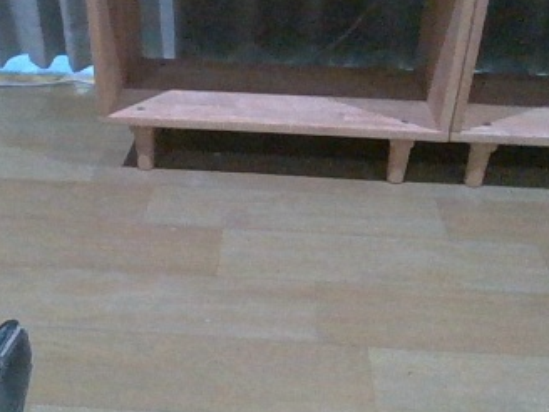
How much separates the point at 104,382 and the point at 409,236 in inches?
20.90

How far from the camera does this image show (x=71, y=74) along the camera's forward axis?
5.265 ft

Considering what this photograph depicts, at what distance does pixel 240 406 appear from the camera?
2.534 feet

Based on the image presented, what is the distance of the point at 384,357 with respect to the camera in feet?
2.79

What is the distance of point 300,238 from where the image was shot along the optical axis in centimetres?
105.6

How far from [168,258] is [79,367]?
0.24 m

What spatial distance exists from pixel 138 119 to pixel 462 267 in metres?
0.62

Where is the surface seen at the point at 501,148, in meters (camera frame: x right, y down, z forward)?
(0.452, -0.115, 1.366)

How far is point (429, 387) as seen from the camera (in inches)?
31.96

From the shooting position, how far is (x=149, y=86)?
133.4 centimetres

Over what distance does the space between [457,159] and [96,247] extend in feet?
2.37

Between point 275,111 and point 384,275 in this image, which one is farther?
point 275,111

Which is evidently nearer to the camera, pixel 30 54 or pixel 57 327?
pixel 57 327

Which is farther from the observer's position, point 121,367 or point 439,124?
point 439,124

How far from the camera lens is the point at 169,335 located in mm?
863

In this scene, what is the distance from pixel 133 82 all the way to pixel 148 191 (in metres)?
0.30

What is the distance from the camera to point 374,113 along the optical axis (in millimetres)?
1289

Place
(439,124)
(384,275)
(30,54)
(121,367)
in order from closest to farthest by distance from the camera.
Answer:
(121,367)
(384,275)
(439,124)
(30,54)

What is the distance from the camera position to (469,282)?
985 mm

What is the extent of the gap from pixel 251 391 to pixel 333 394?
9.7 cm

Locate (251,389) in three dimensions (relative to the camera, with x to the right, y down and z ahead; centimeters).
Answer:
(-2.8, 21.9, 79.5)

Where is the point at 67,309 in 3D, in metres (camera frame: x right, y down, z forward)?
(-0.281, 0.140, 0.891)

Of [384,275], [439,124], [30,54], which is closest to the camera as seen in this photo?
[384,275]
